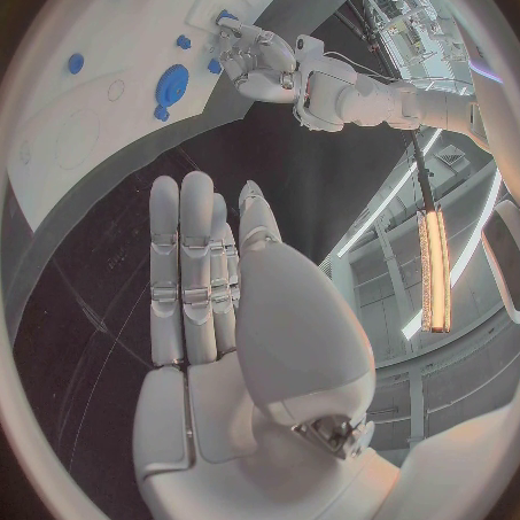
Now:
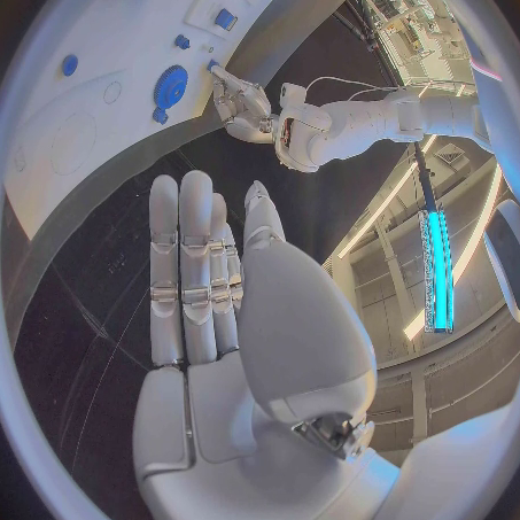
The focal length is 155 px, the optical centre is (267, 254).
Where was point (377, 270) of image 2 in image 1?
[375, 270]
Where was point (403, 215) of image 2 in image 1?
[403, 215]
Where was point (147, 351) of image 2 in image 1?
[147, 348]
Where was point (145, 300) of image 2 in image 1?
[145, 294]
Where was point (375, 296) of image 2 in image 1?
[374, 296]
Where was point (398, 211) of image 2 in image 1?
[398, 212]
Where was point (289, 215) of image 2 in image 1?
[289, 213]
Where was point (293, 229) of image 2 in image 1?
[292, 226]
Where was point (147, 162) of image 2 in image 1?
[148, 158]
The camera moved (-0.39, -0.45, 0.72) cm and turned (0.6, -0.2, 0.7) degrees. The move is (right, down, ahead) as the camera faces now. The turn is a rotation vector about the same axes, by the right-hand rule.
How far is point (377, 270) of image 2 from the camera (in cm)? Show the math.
In image 1: (375, 270)
Lens distortion: too large to triangulate
Depth ≈ 246.5 cm
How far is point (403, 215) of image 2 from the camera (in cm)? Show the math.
In image 1: (403, 215)
Lens distortion: too large to triangulate
Depth ≈ 234.2 cm
